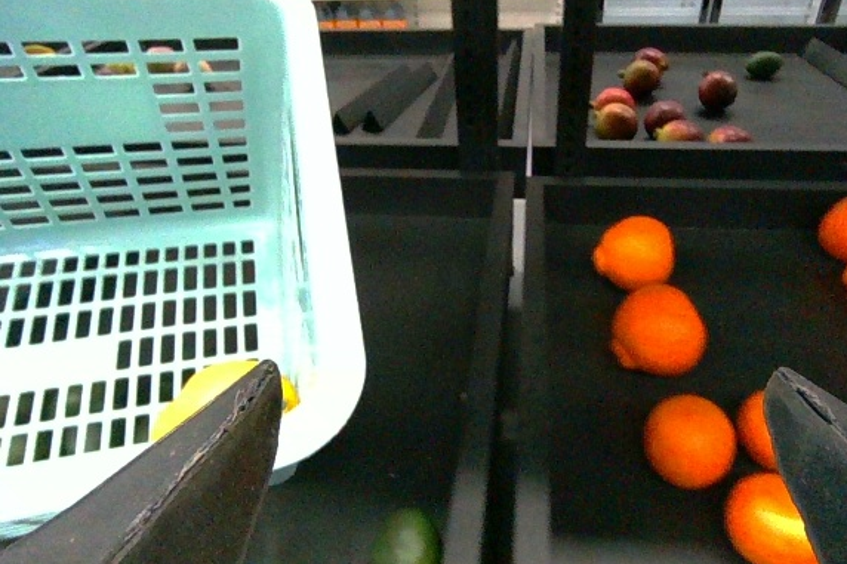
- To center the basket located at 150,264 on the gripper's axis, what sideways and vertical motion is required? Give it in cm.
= left: 25.3; down: 15.7
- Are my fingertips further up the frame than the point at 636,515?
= yes
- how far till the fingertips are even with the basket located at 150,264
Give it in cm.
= 30.1
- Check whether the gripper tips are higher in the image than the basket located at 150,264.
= no
